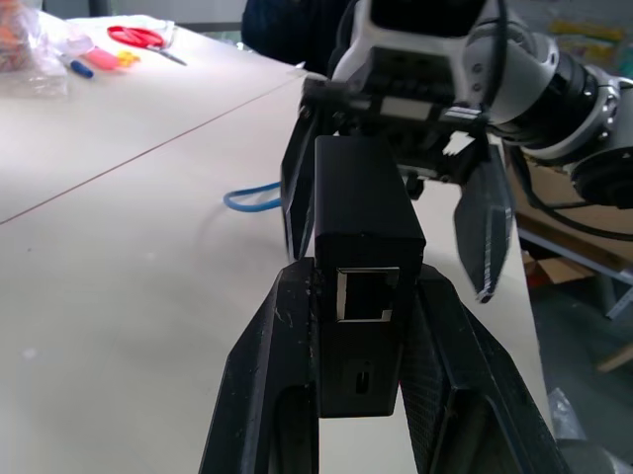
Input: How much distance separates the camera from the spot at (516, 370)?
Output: 6.4 centimetres
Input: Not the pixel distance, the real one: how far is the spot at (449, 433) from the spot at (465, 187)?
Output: 11.7 centimetres
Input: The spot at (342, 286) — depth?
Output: 7.7 centimetres
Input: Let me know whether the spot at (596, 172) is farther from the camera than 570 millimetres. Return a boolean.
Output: false
